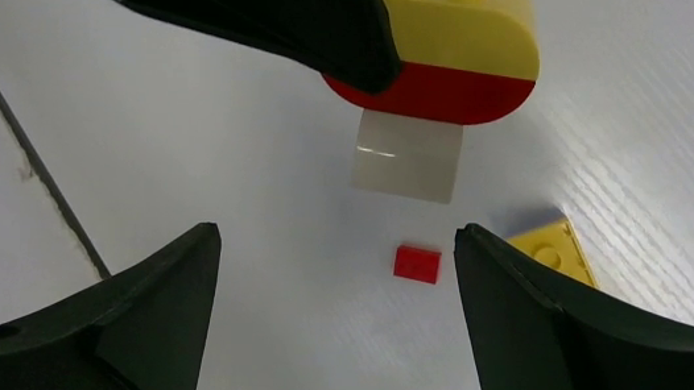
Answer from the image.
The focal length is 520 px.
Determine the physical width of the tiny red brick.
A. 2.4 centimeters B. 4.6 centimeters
A
